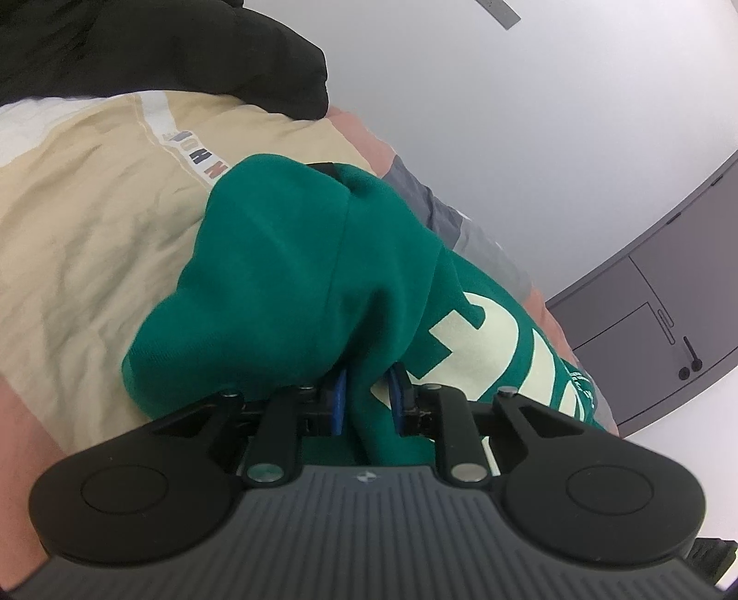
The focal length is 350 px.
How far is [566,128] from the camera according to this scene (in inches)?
48.48

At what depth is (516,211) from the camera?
1.528 m

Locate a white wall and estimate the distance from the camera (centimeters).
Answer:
[508, 116], 128.1 centimeters

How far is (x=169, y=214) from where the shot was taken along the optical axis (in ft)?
0.700

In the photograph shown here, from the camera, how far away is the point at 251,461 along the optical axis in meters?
0.063

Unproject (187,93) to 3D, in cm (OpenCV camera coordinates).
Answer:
(-20.1, -21.8, 29.6)

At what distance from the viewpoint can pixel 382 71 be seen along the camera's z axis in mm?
1287

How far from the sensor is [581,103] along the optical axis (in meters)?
1.143

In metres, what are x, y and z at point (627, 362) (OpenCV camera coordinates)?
(1.156, 0.326, 1.165)

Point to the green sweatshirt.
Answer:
[286, 286]

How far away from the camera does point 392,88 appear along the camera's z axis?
52.31 inches

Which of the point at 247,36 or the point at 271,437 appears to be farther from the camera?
the point at 247,36

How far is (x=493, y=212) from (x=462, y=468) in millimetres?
1671

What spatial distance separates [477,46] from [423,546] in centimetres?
159.5

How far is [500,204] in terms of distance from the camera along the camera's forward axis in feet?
5.015

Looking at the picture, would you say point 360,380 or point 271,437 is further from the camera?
point 360,380

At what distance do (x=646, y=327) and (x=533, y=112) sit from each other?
3.606 feet

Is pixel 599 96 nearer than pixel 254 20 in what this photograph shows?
No
